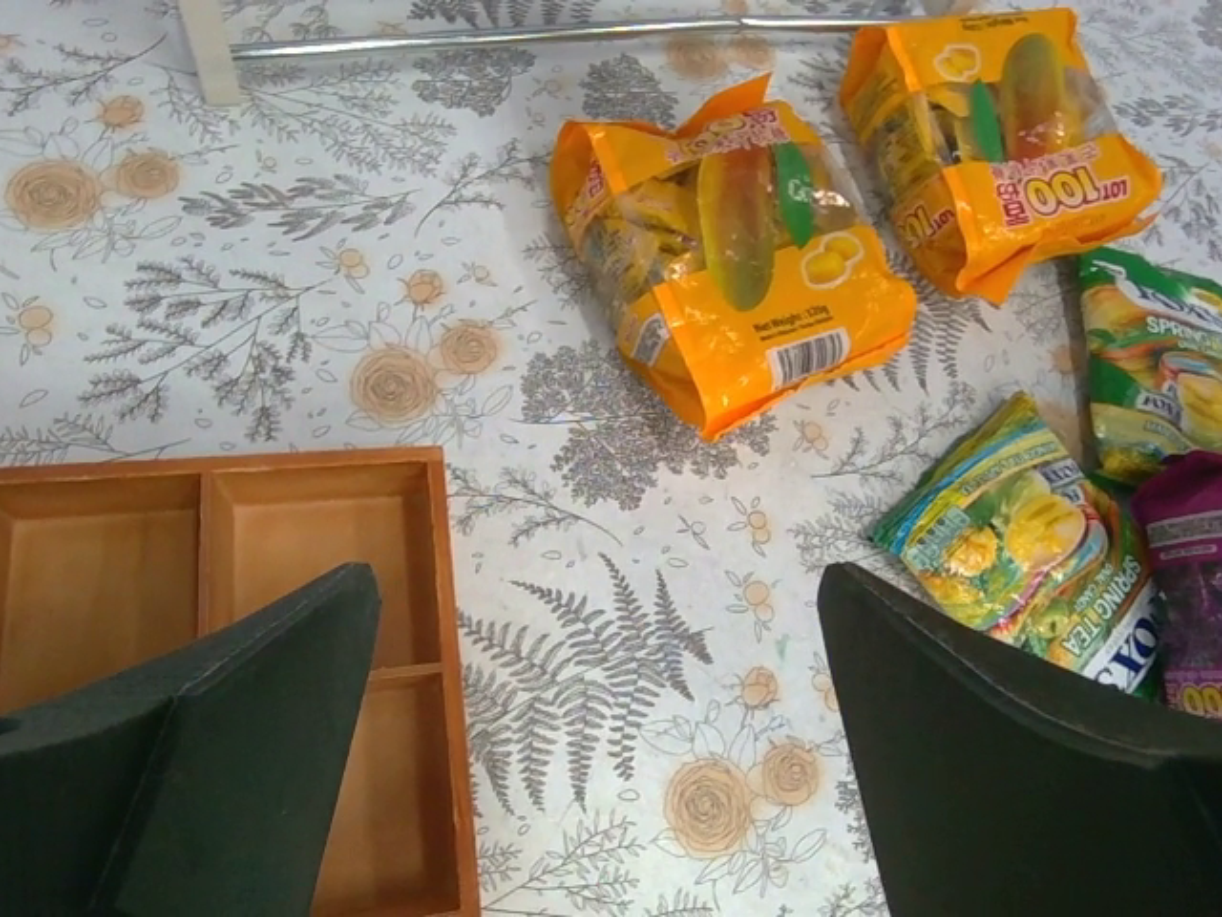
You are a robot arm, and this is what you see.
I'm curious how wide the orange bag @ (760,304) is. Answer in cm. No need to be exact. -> 13 cm
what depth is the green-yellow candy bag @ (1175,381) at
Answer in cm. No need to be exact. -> 46 cm
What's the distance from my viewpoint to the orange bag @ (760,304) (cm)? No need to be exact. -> 38 cm
